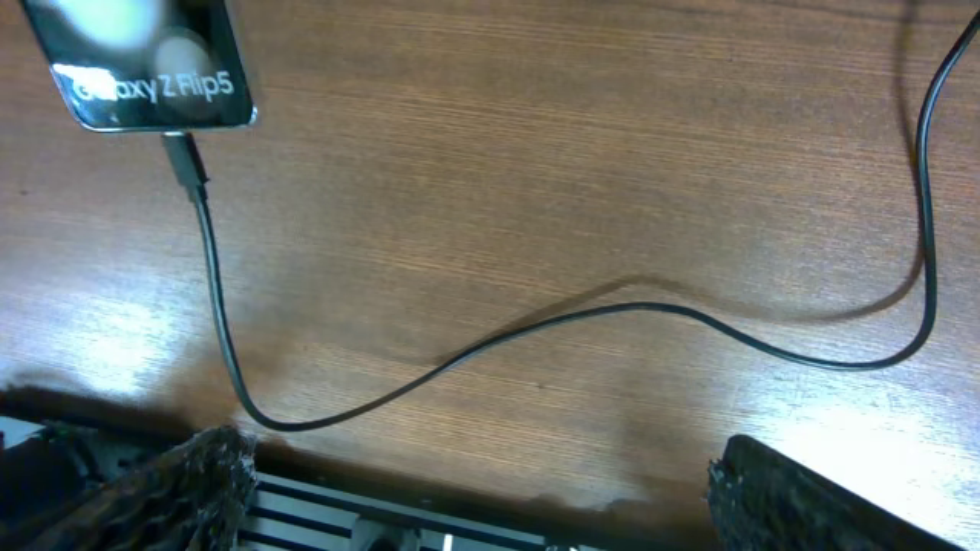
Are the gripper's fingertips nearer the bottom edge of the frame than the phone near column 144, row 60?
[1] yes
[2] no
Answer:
[1]
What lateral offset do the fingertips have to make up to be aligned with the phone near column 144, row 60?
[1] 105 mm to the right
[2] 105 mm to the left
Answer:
[2]
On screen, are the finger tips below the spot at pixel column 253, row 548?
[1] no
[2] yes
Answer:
[1]
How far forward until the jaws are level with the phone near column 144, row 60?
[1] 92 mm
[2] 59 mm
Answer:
[1]
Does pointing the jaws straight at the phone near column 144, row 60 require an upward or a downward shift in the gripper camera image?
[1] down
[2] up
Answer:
[2]
